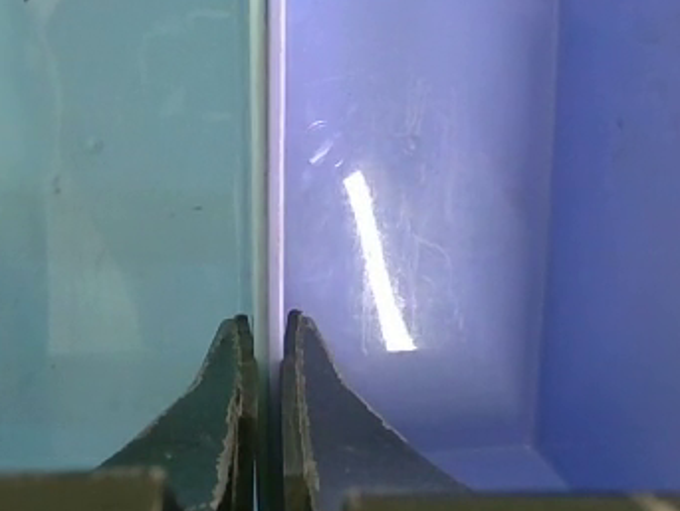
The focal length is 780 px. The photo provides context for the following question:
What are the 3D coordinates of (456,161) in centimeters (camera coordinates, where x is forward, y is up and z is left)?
(22.3, 2.7, -3.3)

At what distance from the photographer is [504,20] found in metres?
0.22

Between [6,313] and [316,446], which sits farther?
[6,313]

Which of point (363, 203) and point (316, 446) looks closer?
point (316, 446)

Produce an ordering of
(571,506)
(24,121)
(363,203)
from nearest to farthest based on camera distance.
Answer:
1. (571,506)
2. (24,121)
3. (363,203)

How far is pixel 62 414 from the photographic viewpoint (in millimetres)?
195

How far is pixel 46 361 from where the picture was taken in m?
0.19

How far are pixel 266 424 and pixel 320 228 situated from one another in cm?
12.5

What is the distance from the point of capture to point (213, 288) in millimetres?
197

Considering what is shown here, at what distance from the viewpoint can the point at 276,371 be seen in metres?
0.12

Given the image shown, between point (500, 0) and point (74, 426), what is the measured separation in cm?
16.2

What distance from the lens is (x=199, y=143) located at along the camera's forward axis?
0.620ft

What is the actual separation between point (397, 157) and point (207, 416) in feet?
0.45

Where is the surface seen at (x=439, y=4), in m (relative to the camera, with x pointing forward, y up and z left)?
(0.213, 0.068, -0.027)

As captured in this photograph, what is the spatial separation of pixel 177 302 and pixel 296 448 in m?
0.11

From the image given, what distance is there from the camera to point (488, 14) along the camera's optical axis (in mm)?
217

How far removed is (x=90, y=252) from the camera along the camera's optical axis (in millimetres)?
188

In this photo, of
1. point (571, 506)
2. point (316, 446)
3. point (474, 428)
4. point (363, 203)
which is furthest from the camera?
point (474, 428)

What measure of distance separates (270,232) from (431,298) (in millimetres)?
118

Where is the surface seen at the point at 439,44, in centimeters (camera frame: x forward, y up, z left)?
(21.5, 5.8, -2.7)

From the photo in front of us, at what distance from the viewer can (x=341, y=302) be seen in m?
0.22

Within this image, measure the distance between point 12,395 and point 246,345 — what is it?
95 mm
